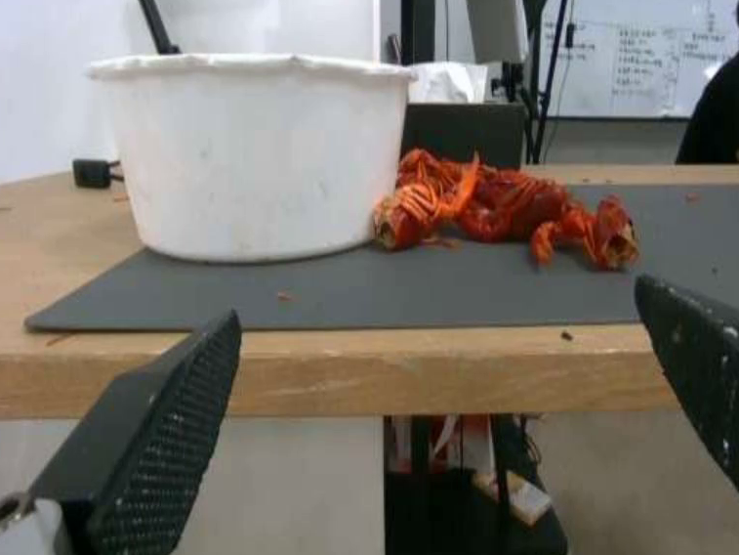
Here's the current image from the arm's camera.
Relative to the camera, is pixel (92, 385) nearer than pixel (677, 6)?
Yes.
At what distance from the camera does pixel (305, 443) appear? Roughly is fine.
96 centimeters.
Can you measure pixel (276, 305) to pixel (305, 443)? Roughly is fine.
77 centimeters.
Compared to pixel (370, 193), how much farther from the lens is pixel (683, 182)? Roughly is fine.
28 centimeters.
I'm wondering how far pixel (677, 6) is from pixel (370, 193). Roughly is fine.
295 centimeters.
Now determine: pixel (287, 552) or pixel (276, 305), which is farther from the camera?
Pixel (287, 552).
